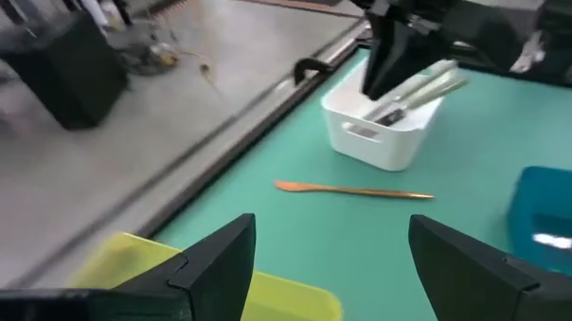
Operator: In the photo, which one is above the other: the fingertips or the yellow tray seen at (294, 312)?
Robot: The fingertips
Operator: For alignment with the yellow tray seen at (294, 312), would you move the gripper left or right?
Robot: Left
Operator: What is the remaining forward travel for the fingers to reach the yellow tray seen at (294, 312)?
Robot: About 139 mm
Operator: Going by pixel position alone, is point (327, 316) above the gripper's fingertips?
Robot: No
